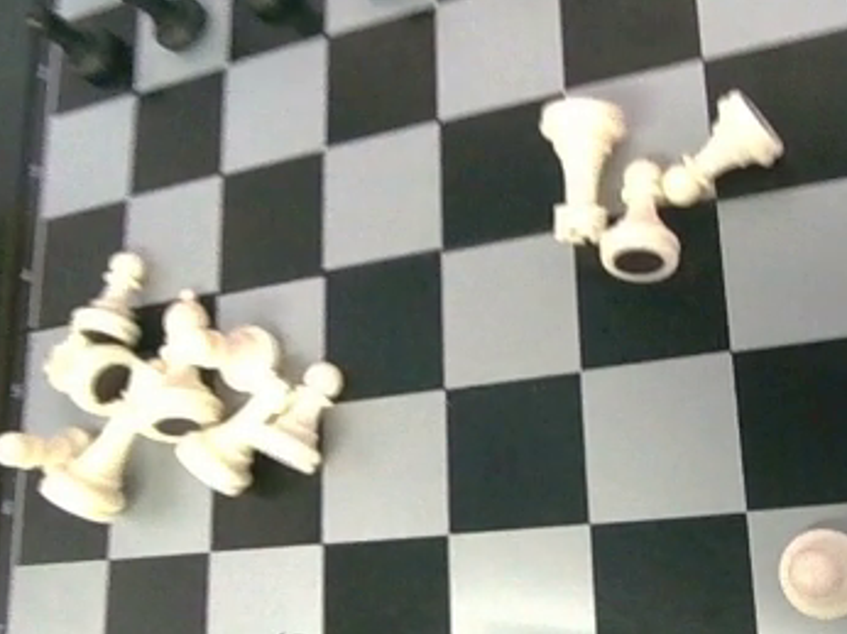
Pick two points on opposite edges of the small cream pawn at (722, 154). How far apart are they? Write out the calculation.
Physical span ~ 2.4 cm
Edge pixels: (674, 203), (760, 116)
Span in pixels = sqrt((760 - 674)**2 + (203 - 116)**2) = 122 px
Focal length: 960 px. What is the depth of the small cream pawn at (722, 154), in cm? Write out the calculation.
Depth = focal length * physical span / span in pixels = 960 * 2.4 / 122 = 18.9 cm
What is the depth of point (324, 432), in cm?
21.9
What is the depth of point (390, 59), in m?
0.234
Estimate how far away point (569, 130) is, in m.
0.197
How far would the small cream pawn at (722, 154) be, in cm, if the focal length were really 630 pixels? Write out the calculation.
Depth = focal length * physical span / span in pixels = 630 * 2.4 / 122 = 12.4 cm
